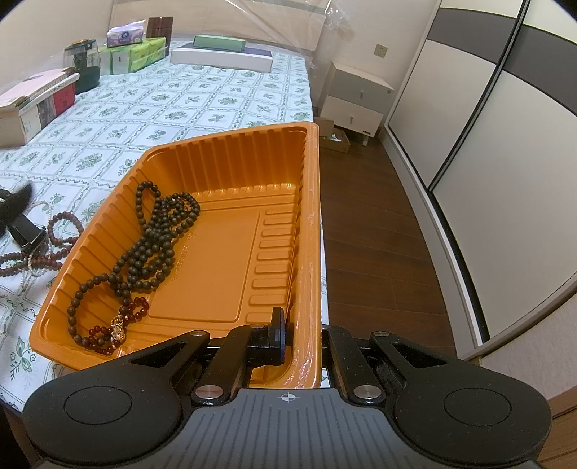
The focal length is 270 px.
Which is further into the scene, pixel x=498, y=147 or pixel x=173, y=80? pixel x=498, y=147
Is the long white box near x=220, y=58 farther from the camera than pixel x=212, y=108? Yes.
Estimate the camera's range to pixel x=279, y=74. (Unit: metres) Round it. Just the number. 0.79
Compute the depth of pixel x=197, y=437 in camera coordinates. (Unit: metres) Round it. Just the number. 0.04
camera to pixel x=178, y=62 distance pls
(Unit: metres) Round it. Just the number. 0.70
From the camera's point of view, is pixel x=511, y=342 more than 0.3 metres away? Yes.
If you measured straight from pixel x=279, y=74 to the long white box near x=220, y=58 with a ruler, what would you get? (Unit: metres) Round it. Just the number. 0.21
